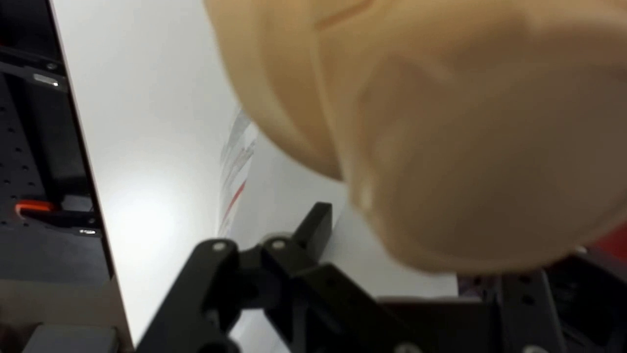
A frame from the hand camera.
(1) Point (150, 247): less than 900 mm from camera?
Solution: Yes
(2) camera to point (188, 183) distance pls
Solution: 372 mm
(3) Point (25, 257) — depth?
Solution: 526 mm
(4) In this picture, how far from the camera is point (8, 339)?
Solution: 2366 mm
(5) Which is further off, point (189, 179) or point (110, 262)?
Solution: Point (110, 262)
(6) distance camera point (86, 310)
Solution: 2322 mm
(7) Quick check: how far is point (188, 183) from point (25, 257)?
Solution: 349 mm
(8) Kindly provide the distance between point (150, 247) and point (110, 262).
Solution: 177 mm
